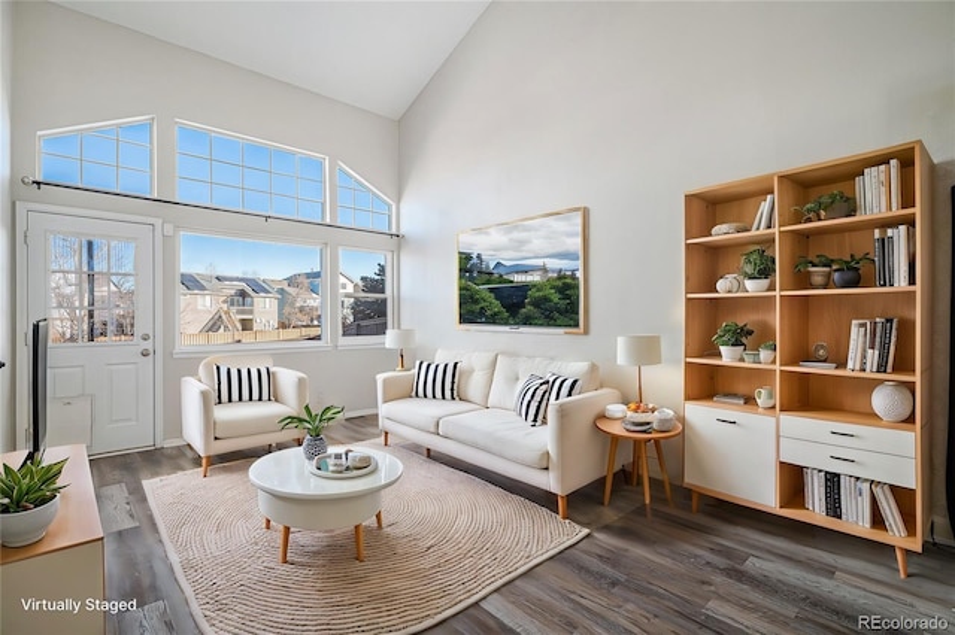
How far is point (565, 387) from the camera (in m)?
3.32
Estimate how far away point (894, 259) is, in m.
2.26
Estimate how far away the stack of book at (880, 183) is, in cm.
230.7
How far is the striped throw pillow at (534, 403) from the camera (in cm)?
339.3
